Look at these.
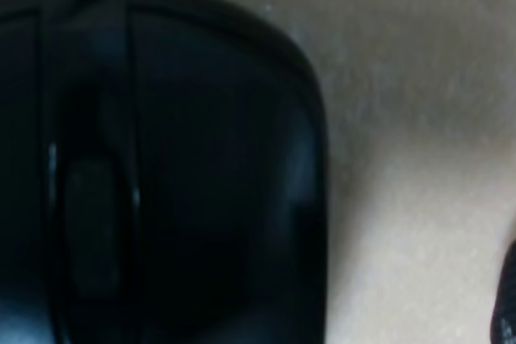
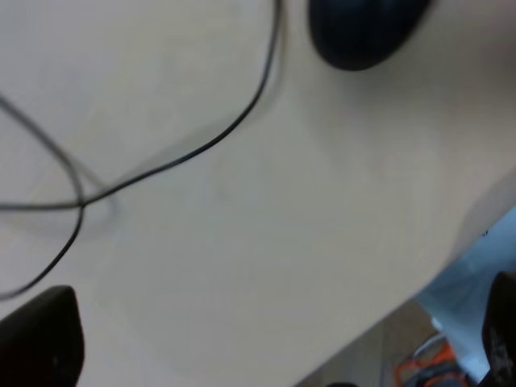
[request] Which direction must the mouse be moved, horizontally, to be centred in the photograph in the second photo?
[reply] left
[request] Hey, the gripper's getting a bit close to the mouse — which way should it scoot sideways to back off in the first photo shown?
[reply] right
